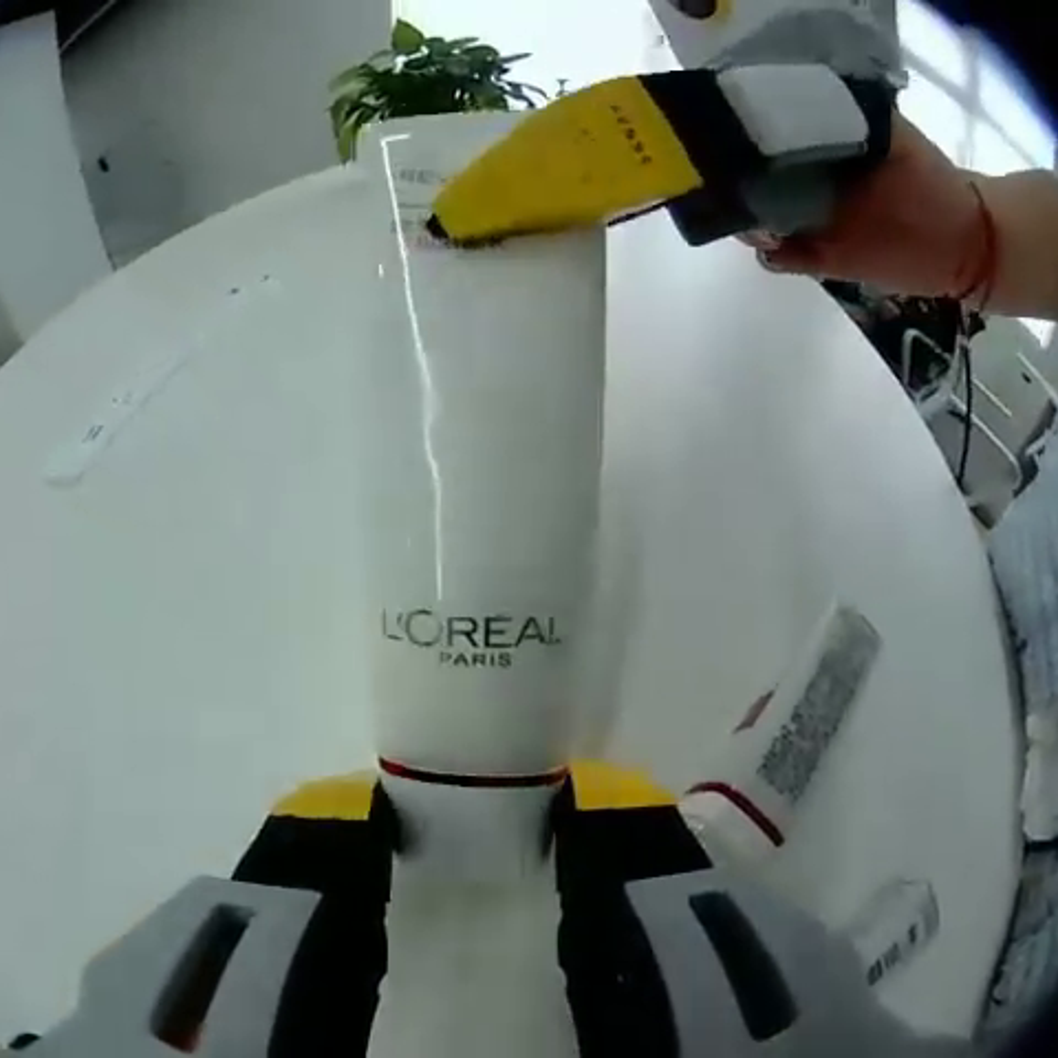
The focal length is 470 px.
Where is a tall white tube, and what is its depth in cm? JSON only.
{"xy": [481, 435], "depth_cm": 7.2}
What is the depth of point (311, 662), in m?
0.14
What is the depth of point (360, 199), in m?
0.56
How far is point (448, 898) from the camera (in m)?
0.10
